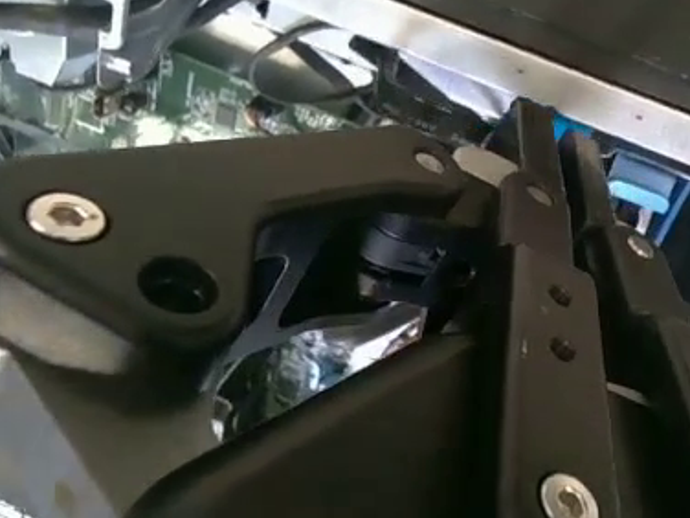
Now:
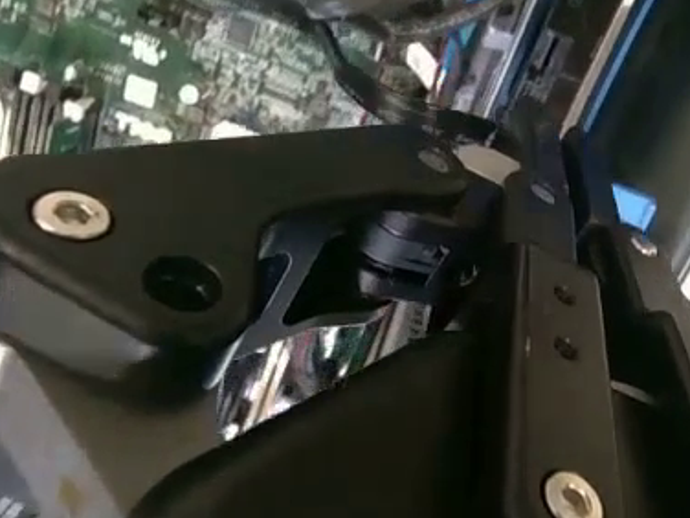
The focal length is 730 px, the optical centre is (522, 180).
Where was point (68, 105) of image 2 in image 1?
hidden
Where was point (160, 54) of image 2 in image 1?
hidden
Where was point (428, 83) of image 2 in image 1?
hidden
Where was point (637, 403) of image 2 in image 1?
on the gripper
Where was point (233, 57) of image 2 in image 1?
hidden
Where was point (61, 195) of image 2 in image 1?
on the gripper
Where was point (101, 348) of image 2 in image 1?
on the gripper
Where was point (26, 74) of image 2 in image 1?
hidden
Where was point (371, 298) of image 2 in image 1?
on the gripper
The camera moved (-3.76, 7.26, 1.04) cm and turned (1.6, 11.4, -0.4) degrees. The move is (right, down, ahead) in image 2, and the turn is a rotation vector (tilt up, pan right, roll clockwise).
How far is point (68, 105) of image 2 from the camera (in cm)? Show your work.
In image 1: hidden, so can't triangulate
Estimated depth ~ 31.9 cm
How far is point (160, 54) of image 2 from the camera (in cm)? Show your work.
In image 1: hidden, so can't triangulate
Estimated depth ~ 32.9 cm
